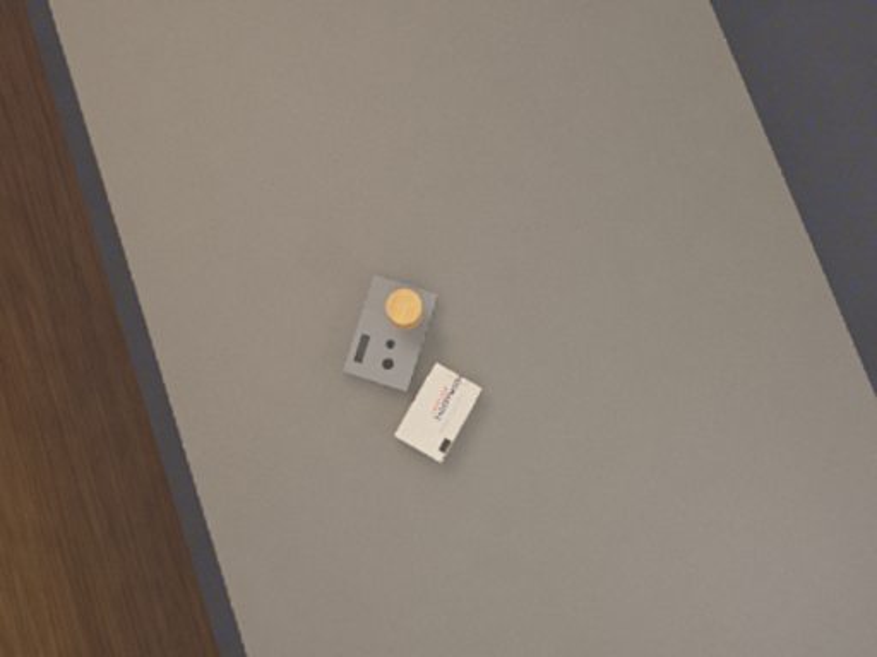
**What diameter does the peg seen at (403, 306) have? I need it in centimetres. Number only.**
3.9

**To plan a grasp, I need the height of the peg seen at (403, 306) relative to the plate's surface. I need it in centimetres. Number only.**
4.8

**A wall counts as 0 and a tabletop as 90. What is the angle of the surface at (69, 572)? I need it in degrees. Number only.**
0

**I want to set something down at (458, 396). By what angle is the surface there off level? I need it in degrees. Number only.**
0

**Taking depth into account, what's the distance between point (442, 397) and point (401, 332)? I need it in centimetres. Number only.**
8.9

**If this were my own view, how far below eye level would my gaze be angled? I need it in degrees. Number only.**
82

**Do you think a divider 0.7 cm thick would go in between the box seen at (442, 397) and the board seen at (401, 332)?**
yes

